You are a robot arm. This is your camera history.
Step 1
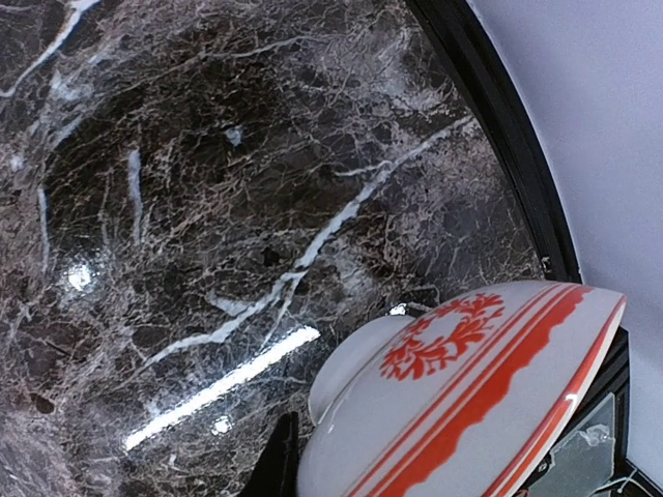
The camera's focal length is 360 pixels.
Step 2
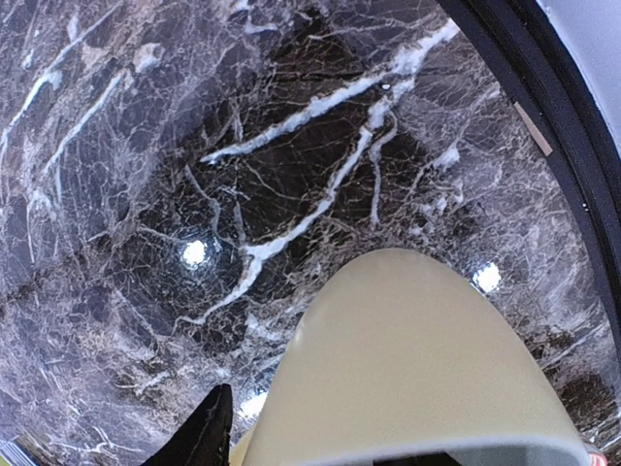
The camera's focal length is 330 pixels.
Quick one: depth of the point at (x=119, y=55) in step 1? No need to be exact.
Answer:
12 cm
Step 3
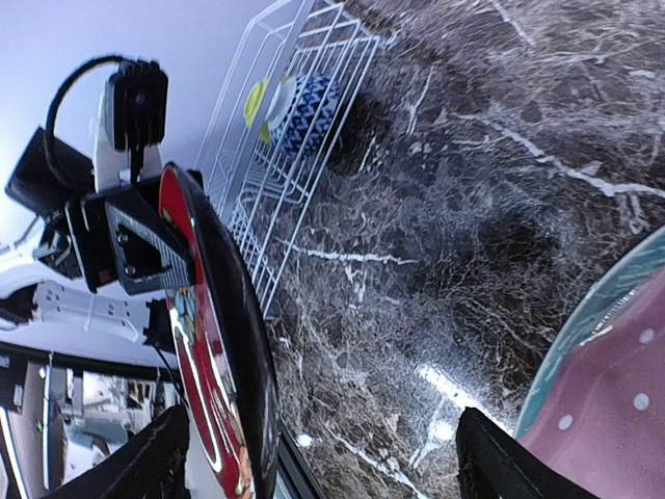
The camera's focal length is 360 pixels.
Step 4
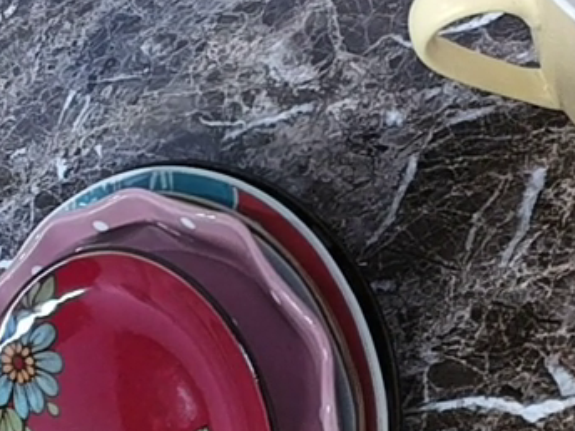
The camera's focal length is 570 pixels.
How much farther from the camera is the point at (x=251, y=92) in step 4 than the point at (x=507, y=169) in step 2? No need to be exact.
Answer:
16 cm
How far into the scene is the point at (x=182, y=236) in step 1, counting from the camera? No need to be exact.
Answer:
15 cm
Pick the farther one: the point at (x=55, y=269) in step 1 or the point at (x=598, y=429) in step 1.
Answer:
The point at (x=598, y=429) in step 1
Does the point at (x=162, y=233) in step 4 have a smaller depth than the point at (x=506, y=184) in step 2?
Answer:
No
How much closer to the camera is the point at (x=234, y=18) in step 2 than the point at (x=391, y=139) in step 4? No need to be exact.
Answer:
13 cm
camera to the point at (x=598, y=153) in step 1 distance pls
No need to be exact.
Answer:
17 cm
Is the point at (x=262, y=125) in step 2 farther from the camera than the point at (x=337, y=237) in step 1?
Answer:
No
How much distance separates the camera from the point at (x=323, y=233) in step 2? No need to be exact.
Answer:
14 cm
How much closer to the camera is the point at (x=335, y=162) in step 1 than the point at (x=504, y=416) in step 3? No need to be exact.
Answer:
2 cm
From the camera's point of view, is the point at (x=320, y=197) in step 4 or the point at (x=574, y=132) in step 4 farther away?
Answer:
The point at (x=320, y=197) in step 4
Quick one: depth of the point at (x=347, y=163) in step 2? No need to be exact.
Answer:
13 cm
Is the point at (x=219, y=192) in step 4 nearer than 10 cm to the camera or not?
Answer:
No
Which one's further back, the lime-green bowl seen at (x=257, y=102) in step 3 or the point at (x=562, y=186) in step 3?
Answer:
The lime-green bowl seen at (x=257, y=102) in step 3
